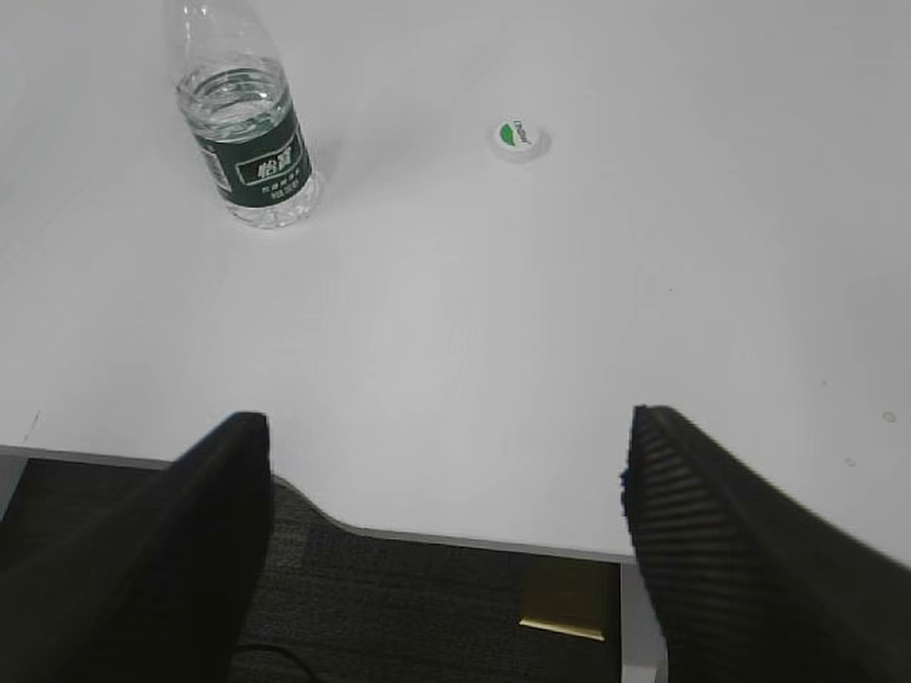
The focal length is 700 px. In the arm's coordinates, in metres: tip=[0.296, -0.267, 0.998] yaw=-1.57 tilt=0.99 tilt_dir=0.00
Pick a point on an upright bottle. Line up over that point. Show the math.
Upright bottle: at (254, 141)
Where the gripper would land: (444, 642)
Gap right in the picture ≈ -0.102 m
Gap up in the picture ≈ 0.241 m
Picture right, in the arm's axes = (cos(yaw), sin(yaw)) = (cos(-1.57), sin(-1.57)) = (0.001, -1.000)
Picture up, in the arm's axes = (-sin(yaw), cos(yaw)) = (1.000, 0.001)
Move = gap right * picture right + gap up * picture up = -0.102 * (0.001, -1.000) + 0.241 * (1.000, 0.001) = (0.241, 0.102) m
New position = tip + move = (0.296, -0.267) + (0.241, 0.102) = (0.537, -0.165) m
Length of the move = sqrt(0.241^2 + 0.102^2) = 0.262 m
Already lined up (within 0.02 m)? 0.262 >= 0.02, so no
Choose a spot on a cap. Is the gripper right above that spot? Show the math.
Cap: at (518, 138)
Where the gripper would land: (444, 642)
Gap right in the picture ≈ 0.051 m
Gap up in the picture ≈ 0.301 m
Picture right, in the arm's axes = (cos(yaw), sin(yaw)) = (cos(-1.57), sin(-1.57)) = (0.001, -1.000)
Picture up, in the arm's axes = (-sin(yaw), cos(yaw)) = (1.000, 0.001)
Move = gap right * picture right + gap up * picture up = 0.051 * (0.001, -1.000) + 0.301 * (1.000, 0.001) = (0.301, -0.051) m
New position = tip + move = (0.296, -0.267) + (0.301, -0.051) = (0.597, -0.318) m
Length of the move = sqrt(0.301^2 + (-0.051)^2) = 0.305 m
Lined up (within 0.02 m)? 0.305 >= 0.02, so no
